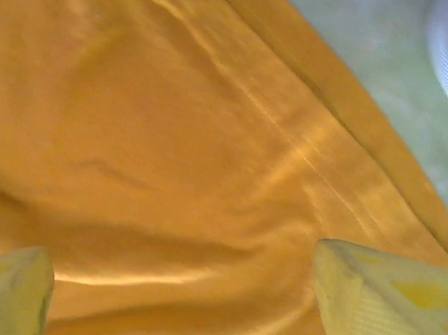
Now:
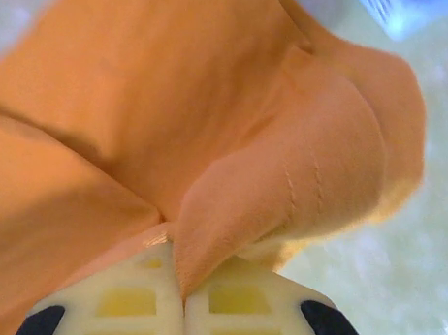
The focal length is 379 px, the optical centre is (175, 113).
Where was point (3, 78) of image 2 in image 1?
out of view
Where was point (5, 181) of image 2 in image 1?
out of view
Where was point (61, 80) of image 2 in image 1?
out of view
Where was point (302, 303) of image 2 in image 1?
on the gripper
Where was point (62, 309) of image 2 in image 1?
on the gripper
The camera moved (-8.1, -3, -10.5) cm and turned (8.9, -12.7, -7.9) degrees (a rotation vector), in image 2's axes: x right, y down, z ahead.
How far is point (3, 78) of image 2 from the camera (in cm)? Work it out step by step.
Same point in image 1: out of view, so can't triangulate
Estimated depth ~ 41.3 cm
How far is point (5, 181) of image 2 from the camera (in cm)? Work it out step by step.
Same point in image 1: out of view, so can't triangulate
Estimated depth ~ 39.0 cm
